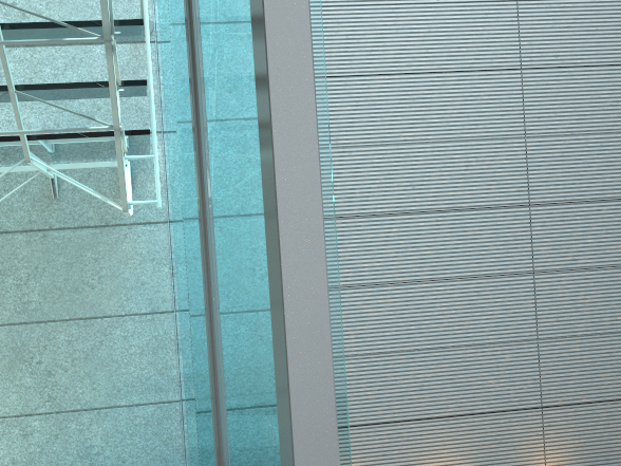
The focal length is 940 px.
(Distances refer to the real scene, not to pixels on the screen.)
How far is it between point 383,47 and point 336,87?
11.3 inches

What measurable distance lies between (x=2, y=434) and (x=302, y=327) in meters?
3.84

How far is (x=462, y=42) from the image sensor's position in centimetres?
426

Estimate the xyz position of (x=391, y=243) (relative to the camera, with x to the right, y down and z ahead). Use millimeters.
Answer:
(360, 48, 4187)

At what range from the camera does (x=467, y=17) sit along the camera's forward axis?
14.0 ft

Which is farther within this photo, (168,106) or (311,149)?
(168,106)

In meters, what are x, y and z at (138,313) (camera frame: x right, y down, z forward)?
(-0.77, 0.36, 4.16)

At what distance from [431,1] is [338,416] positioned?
95.1 inches

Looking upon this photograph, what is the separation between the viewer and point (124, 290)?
4.16m

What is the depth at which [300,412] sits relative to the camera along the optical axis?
56 cm

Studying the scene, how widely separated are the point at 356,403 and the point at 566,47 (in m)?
1.89

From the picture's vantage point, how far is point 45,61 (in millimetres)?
4105

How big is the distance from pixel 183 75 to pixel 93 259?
247cm

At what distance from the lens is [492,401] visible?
4.26m

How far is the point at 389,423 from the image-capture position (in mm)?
4200

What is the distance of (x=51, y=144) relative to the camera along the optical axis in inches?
134

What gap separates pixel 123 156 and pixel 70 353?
4.66 feet

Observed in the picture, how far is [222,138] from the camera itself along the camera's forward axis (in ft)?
3.20

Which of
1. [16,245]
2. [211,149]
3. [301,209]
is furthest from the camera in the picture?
[16,245]

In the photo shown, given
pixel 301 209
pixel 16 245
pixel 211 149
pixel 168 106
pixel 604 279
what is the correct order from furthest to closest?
pixel 604 279, pixel 16 245, pixel 168 106, pixel 211 149, pixel 301 209

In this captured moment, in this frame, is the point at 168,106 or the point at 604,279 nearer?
the point at 168,106

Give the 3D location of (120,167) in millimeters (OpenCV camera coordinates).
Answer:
(-621, -214, 3059)

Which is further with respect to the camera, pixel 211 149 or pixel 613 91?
pixel 613 91
